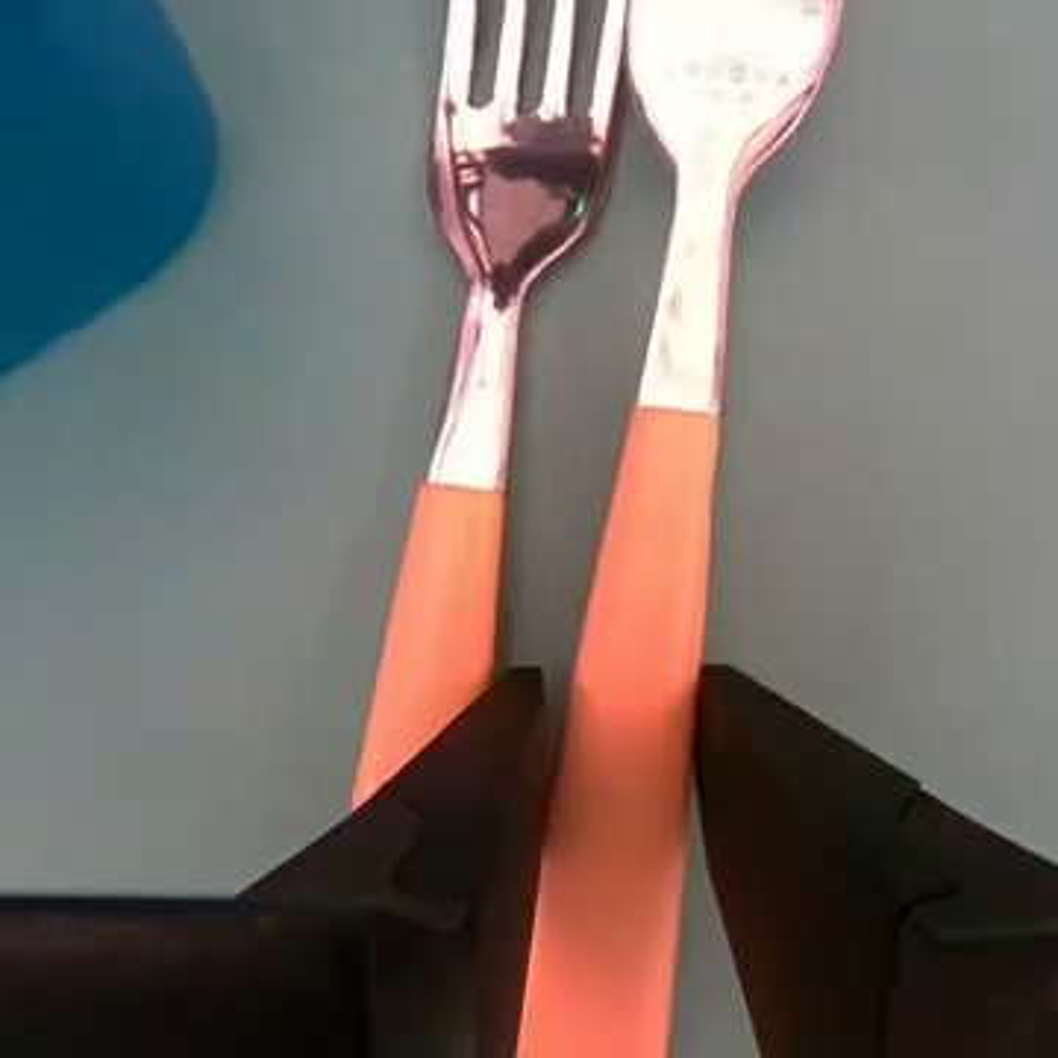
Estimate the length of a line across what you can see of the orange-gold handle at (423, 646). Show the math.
Real size ≈ 1.2 cm
Edges: (387, 639), (491, 661)
Apparent size = √((491 - 387)² + (661 - 639)²) = 106 px
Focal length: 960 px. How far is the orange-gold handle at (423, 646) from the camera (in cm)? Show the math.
Distance = focal length × real size / apparent size = 960 × 1.2 / 106 = 10.9 cm
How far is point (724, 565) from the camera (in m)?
0.113
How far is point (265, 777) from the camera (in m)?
0.115
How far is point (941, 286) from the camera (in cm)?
11.5
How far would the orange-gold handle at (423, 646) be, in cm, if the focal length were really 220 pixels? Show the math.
Distance = focal length × real size / apparent size = 220 × 1.2 / 106 = 2.5 cm
